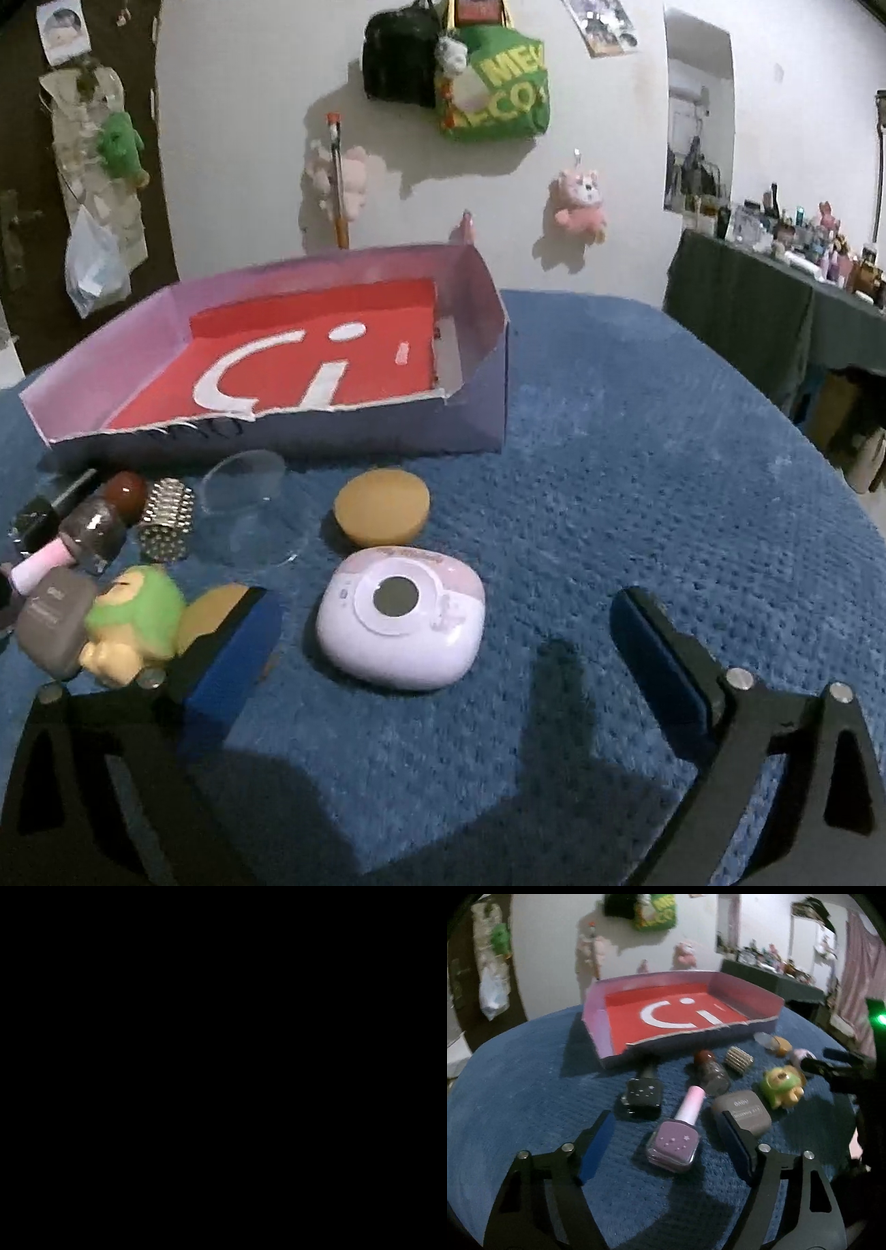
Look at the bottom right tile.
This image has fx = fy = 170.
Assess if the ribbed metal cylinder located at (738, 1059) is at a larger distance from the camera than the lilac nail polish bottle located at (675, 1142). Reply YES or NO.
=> YES
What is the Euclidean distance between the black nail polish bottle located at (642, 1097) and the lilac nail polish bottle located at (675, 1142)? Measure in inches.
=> It comes to 1.9 in.
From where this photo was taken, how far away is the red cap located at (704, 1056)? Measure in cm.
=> The camera is 17.7 cm from the red cap located at (704, 1056).
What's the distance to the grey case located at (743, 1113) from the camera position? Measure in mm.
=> Estimated at 127 mm.
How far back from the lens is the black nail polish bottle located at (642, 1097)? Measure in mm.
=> 142 mm.
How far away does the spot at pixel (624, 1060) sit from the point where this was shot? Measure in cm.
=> 19.0 cm from the camera.
